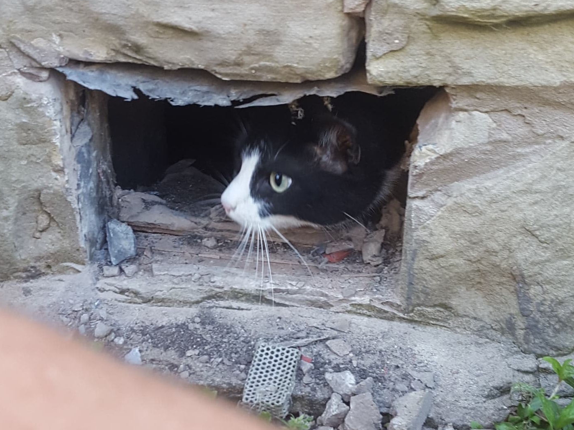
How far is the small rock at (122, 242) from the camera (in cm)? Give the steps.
Edges: (112, 219), (118, 264)
Actual size ≈ 3.7 cm
Apparent size = √((118 − 112)² + (264 − 219)²) = 45 px
Focal length ≈ 610 px
Depth = focal length × actual size / apparent size = 610 × 3.7 / 45 = 50.2 cm
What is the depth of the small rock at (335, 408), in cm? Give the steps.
Edges: (339, 394), (322, 425)
Actual size ≈ 2.3 cm
Apparent size = √((339 − 322)² + (425 − 394)²) = 35 px
Depth = focal length × actual size / apparent size = 610 × 2.3 / 35 = 40.1 cm
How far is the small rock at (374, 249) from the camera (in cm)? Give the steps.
Edges: (376, 230), (373, 266)
Actual size ≈ 3.0 cm
Apparent size = √((376 − 373)² + (266 − 230)²) = 36 px
Depth = focal length × actual size / apparent size = 610 × 3.0 / 36 = 50.8 cm
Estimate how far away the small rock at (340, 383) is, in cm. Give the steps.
Edges: (326, 381), (355, 381)
Actual size ≈ 2.0 cm
Apparent size = 355 − 326 = 29 px
Depth = focal length × actual size / apparent size = 610 × 2.0 / 29 = 42.1 cm
